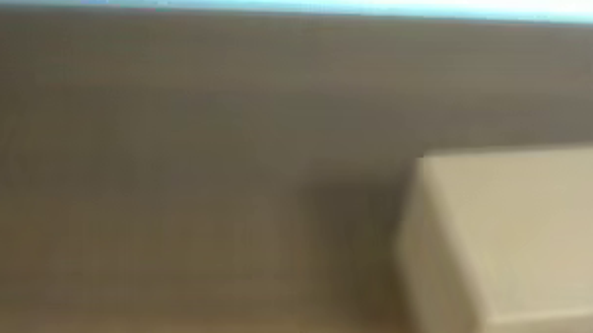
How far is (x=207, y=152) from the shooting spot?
22.84 inches

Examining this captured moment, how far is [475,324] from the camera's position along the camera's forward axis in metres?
0.356

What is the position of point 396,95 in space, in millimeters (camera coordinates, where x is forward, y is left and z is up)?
(660, -103, 72)

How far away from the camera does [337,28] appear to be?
74.1 cm

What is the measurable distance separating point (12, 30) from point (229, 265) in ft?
1.294

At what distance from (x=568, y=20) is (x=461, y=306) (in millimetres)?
543

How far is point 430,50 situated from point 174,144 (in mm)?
316

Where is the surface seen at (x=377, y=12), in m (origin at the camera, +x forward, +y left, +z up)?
(0.772, -0.096, 0.182)

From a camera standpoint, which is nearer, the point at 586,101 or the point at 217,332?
the point at 217,332

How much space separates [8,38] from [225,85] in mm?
242

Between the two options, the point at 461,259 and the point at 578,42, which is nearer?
the point at 461,259

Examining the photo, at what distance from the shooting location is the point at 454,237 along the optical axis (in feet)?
1.279

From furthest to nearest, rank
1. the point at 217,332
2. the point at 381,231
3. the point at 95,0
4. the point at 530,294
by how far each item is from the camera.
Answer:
the point at 95,0
the point at 381,231
the point at 217,332
the point at 530,294

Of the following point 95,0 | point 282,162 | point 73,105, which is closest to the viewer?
point 282,162

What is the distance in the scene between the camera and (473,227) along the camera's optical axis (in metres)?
0.396

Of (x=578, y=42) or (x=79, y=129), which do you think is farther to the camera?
(x=578, y=42)

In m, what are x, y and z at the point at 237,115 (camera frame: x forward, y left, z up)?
(0.620, 0.057, 0.049)

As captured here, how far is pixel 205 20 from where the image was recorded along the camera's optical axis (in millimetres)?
736

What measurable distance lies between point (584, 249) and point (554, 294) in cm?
4.4

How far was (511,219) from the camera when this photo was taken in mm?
402

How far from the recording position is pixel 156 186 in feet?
1.789

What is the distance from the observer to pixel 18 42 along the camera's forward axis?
67.9cm
